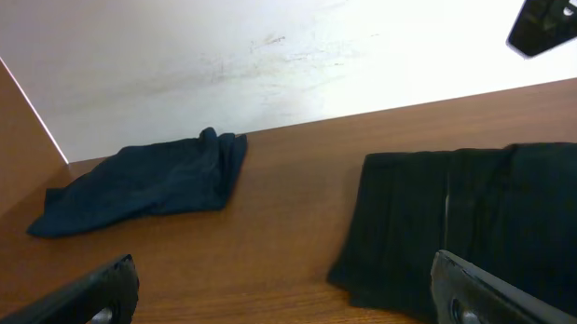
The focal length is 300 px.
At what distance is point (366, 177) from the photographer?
41.7 centimetres

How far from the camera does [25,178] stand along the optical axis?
1.979 feet

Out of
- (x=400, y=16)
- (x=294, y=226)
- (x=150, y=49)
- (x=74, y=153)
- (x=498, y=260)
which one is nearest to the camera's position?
(x=498, y=260)

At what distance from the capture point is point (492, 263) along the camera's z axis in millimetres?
275

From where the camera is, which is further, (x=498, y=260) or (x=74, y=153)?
(x=74, y=153)

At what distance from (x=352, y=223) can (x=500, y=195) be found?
0.560 feet

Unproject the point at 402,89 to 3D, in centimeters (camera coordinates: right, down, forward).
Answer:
(22.3, -14.2, 59.4)

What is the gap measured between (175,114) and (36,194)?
310 mm

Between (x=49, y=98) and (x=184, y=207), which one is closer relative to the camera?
(x=184, y=207)

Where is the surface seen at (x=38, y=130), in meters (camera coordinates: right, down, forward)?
(-0.543, -0.068, 0.648)

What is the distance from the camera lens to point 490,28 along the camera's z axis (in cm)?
53.4

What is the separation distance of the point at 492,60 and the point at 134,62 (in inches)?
26.86

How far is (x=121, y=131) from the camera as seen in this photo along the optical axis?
0.66 meters

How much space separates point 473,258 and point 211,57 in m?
0.52

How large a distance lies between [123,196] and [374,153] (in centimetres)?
39.6

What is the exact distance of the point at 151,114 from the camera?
2.095ft

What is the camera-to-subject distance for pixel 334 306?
0.880ft

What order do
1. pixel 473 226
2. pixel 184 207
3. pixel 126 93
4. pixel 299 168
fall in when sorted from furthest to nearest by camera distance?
pixel 126 93 → pixel 299 168 → pixel 184 207 → pixel 473 226

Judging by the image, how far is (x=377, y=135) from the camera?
52.6 cm

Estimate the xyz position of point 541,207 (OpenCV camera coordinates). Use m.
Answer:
(0.267, 0.048, 0.318)

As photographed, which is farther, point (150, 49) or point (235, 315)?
point (150, 49)

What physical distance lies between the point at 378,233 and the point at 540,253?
0.14 m

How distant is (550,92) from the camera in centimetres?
54.1
